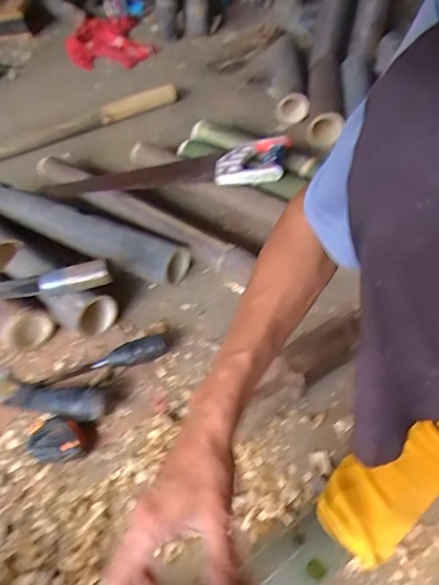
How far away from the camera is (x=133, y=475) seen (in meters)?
0.566

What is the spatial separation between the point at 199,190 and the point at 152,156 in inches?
6.89

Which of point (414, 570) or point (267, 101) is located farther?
point (267, 101)

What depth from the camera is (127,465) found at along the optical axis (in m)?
0.575

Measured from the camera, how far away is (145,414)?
621 millimetres

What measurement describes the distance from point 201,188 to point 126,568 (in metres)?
0.677

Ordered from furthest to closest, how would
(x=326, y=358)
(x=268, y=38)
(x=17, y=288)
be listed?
(x=268, y=38) > (x=17, y=288) > (x=326, y=358)

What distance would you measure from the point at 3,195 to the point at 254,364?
73.3cm

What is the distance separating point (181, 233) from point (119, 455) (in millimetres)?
374

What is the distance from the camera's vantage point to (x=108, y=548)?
52.0 cm

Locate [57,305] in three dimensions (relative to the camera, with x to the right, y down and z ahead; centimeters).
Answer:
(-25.0, 2.1, 67.8)

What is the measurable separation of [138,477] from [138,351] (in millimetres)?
174

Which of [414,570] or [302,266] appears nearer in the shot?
[302,266]

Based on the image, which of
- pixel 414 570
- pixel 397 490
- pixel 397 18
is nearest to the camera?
pixel 397 490

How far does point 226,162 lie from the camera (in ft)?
2.694

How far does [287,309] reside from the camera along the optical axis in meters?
0.360

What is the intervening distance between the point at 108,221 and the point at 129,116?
1.559 ft

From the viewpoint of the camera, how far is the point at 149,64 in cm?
124.2

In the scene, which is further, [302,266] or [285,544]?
[285,544]

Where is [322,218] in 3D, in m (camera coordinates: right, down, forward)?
(0.080, -0.057, 0.339)

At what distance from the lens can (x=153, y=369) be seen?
66.4cm

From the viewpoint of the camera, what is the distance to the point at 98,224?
771 mm

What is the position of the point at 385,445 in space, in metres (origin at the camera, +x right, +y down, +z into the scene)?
(0.133, 0.123, 0.352)
